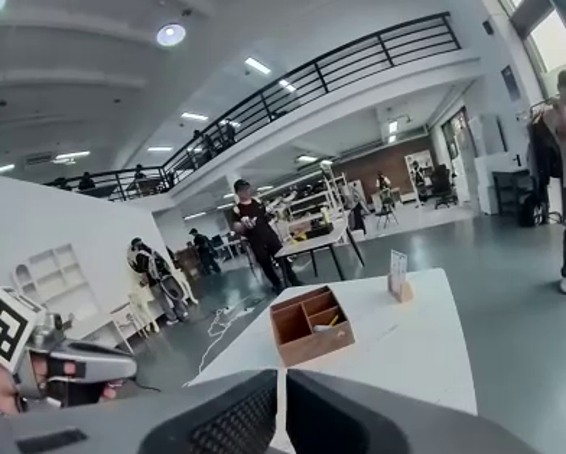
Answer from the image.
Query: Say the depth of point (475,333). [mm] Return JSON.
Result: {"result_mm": 1078}
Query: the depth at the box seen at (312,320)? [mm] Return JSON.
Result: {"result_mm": 536}
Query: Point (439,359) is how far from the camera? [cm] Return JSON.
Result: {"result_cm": 33.2}
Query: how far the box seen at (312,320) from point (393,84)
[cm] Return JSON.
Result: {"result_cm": 417.4}
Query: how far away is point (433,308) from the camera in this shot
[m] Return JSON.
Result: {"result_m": 0.495}
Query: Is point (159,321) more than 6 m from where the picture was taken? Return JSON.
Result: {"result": false}
